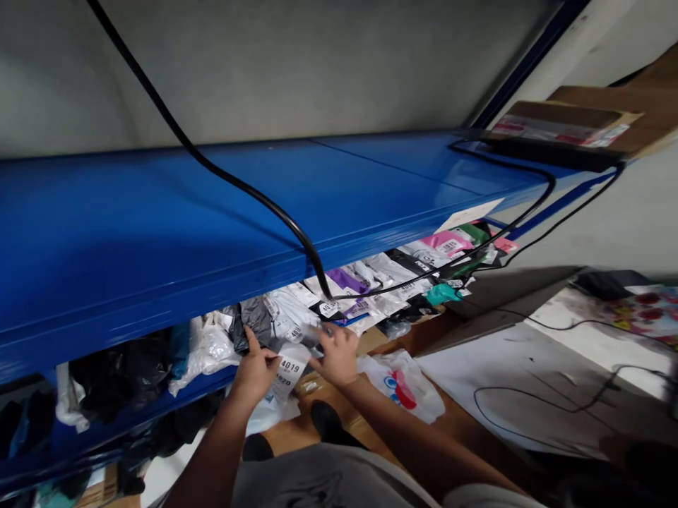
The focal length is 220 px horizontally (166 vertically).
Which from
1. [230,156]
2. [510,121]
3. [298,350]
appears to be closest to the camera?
[230,156]

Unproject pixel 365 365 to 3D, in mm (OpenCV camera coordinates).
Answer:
(131, 845, 1393)

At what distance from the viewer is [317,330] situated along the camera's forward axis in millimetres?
480

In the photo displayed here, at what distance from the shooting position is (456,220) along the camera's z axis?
33.2cm

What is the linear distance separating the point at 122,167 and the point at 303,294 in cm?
47.6

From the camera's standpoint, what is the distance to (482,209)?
350 mm

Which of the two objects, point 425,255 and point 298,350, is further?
point 425,255

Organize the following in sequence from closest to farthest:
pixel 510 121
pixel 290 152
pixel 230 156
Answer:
pixel 230 156 → pixel 290 152 → pixel 510 121

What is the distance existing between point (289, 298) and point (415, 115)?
77.3 cm

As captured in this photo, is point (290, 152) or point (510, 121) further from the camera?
point (510, 121)

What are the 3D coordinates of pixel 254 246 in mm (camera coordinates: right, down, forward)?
(-67, -8, 167)

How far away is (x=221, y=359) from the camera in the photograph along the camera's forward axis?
1.299ft

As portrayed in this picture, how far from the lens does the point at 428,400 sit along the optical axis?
1.434 meters

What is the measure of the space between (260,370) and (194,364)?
146mm

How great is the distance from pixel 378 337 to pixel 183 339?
95.6 cm

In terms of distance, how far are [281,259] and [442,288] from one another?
3.385ft

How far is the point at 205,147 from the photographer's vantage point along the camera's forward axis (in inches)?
14.18

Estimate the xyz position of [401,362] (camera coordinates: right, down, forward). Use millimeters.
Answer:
(334, 850, 1508)

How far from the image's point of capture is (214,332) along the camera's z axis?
41.2cm

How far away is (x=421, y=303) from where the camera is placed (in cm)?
97.2

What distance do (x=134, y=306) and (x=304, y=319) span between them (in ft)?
1.428

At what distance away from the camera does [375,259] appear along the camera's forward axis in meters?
0.701

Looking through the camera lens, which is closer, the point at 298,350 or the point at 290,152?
the point at 290,152
